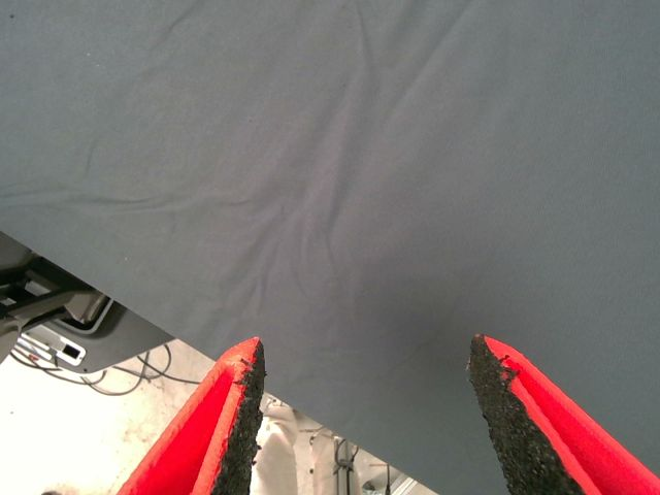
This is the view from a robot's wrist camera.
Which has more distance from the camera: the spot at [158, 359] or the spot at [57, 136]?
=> spot at [158, 359]
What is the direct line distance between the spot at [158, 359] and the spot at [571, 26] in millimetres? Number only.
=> 1429
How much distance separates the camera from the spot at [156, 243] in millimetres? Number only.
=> 317
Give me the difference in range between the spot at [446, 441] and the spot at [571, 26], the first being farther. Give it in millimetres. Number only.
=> 100
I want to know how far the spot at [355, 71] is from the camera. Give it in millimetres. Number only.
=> 282
